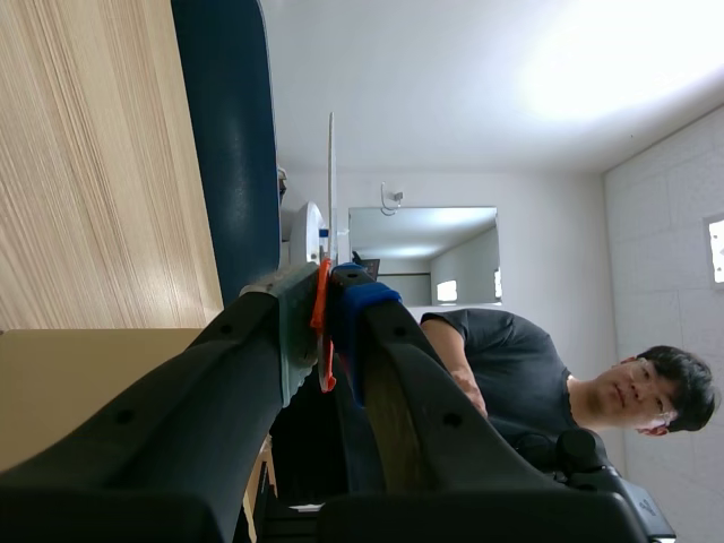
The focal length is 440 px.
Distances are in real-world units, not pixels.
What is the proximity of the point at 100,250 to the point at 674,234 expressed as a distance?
2.50m

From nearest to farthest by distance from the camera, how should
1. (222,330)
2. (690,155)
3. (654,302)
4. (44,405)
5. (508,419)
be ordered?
(222,330)
(44,405)
(508,419)
(690,155)
(654,302)

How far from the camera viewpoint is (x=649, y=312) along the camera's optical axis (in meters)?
2.33

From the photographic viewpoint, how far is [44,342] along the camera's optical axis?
207 mm

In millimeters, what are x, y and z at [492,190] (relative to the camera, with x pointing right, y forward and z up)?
(772, 2756, 489)

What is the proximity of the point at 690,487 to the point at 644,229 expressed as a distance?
128.3 cm

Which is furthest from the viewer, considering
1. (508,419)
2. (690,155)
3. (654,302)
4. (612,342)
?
(612,342)

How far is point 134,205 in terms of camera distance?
13.73 inches

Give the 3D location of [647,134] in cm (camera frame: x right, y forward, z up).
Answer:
(139.1, 217.7, 67.4)

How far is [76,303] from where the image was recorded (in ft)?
0.90

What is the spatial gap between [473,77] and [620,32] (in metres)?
0.51

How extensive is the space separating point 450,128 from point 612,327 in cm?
157.1

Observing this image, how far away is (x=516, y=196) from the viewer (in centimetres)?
275.0

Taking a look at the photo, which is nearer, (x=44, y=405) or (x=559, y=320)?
(x=44, y=405)

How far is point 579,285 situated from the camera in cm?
268.5

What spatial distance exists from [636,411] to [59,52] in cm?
115.3

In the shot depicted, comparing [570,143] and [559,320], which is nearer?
[570,143]

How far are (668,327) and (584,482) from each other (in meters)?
1.72

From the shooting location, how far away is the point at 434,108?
196.6 centimetres

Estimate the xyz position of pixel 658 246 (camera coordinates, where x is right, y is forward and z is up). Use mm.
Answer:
(1501, 2261, 119)

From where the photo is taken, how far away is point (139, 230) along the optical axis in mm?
359

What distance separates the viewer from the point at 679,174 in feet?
6.93

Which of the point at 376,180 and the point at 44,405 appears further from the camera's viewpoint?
the point at 376,180
